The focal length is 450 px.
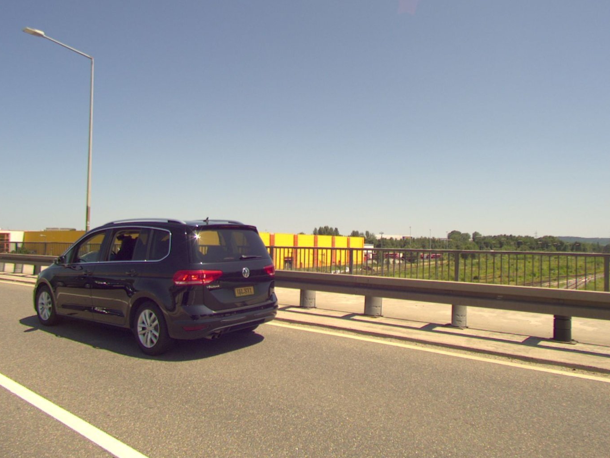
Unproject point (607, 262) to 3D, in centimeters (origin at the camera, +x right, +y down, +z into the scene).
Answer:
(493, 52, 746)

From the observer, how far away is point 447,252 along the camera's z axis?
9.15m

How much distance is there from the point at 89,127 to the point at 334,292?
15023 mm

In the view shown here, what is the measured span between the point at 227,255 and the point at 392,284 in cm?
289

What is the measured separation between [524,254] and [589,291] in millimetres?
2955

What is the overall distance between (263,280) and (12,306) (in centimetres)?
699

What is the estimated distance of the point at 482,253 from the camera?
8.80 metres

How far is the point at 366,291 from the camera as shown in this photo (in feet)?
22.7

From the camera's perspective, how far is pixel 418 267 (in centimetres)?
950

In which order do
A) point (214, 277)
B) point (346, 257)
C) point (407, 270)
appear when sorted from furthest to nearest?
point (346, 257)
point (407, 270)
point (214, 277)

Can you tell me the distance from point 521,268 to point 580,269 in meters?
0.94

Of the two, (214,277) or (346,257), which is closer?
(214,277)

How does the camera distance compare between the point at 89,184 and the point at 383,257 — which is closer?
the point at 383,257

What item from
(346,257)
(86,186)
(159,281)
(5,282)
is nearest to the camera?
(159,281)

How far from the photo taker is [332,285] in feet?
23.5

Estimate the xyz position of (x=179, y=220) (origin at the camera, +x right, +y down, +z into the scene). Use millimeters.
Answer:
(-1529, -105, 5349)

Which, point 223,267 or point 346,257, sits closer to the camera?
point 223,267

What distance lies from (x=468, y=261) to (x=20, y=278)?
13.2m

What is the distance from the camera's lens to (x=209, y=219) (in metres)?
5.09

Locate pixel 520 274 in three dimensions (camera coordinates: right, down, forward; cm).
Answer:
(395, 81, 835)

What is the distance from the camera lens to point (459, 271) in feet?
29.6

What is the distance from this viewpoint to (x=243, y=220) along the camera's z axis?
6.25 m

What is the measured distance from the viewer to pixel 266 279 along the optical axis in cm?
479
